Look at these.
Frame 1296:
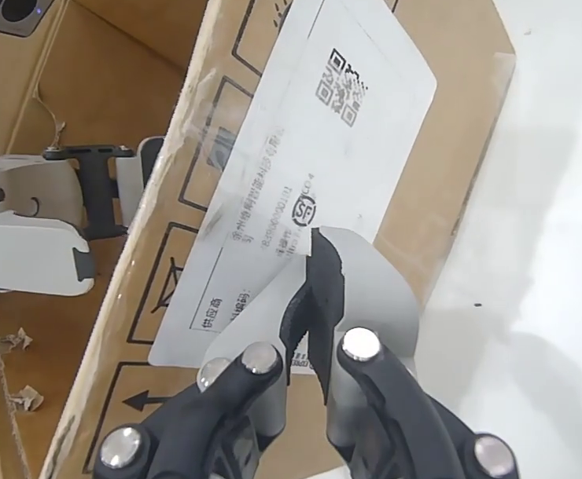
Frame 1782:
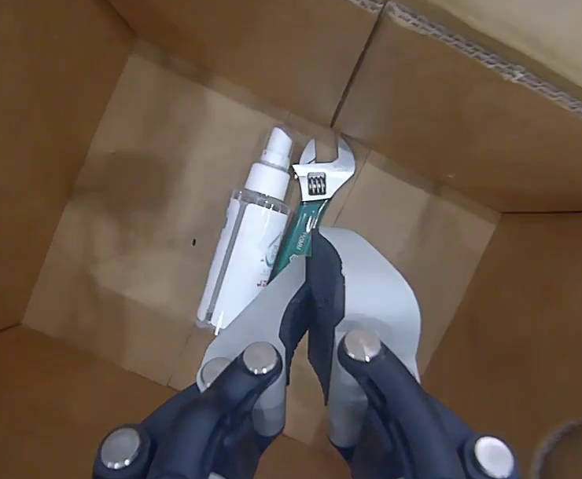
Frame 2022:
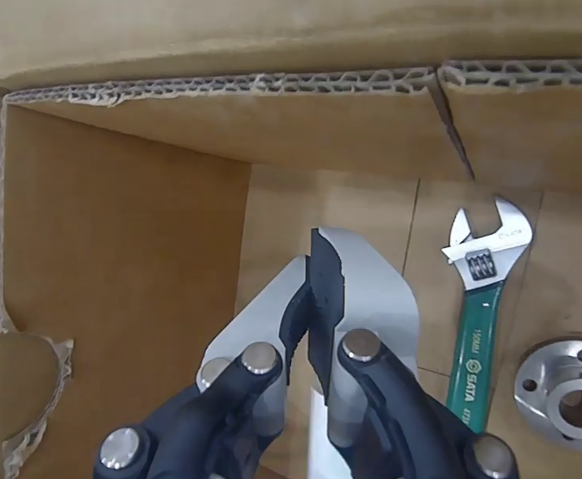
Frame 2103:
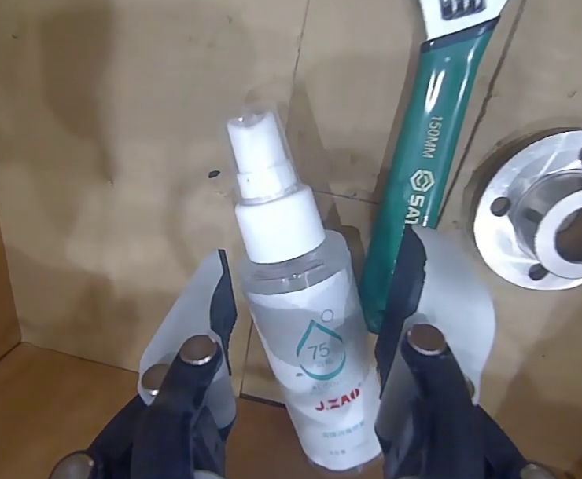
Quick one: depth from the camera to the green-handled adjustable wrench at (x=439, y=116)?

11.8 cm

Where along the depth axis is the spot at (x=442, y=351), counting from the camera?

7.5 cm

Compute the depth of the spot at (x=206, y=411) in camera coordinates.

7.7 cm

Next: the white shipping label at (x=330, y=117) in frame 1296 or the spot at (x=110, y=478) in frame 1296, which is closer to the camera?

the spot at (x=110, y=478) in frame 1296

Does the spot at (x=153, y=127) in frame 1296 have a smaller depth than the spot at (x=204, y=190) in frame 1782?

no

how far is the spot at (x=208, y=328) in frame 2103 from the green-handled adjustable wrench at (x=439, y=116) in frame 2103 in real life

9.5 cm

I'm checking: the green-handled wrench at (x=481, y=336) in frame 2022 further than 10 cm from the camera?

yes

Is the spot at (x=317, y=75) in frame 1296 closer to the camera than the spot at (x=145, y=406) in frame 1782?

yes

